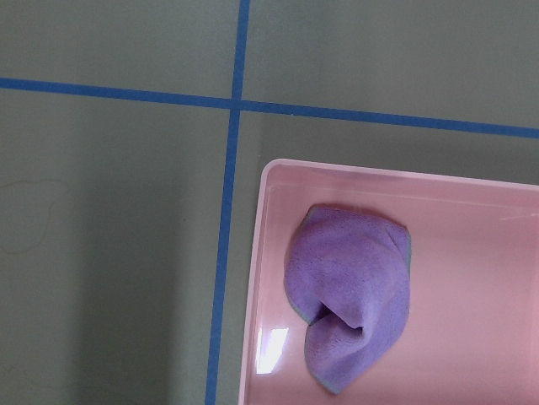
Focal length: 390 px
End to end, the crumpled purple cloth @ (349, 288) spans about 17.3 cm.
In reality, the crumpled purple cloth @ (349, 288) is 11.4 cm wide.
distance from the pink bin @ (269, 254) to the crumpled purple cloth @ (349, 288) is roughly 10.2 cm
